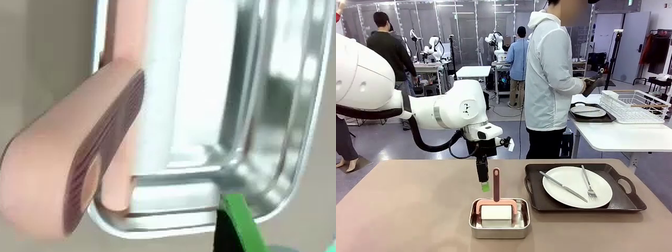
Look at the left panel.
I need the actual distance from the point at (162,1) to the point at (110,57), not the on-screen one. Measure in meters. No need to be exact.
0.03 meters
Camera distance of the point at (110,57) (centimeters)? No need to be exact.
19 centimeters
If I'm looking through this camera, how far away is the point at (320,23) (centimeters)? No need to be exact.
22 centimeters
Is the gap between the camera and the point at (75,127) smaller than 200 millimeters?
yes
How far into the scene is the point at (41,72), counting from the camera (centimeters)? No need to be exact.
22 centimeters
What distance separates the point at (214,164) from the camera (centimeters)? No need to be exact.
28 centimeters
